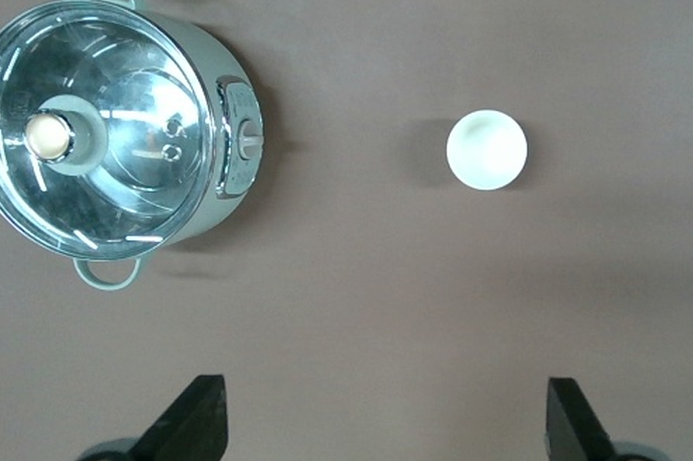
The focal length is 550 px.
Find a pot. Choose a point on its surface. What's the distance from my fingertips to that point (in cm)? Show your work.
Where the fingertips would meet: at (386, 407), depth ≈ 16.4 cm
Pot: at (158, 166), depth ≈ 58.2 cm
Forward = object depth − fingertip depth = 58.2 − 16.4 = 41.8 cm
Right of the fingertips ≈ -27.1 cm
Down from the fingertips ≈ -10.0 cm
Straight-line distance = √(forward² + right² + down²) = √(41.8² + (-27.1)² + (-10.0)²) = 50.8 cm
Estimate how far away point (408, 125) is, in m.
0.613
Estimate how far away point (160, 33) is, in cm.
48.1
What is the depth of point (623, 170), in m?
0.602
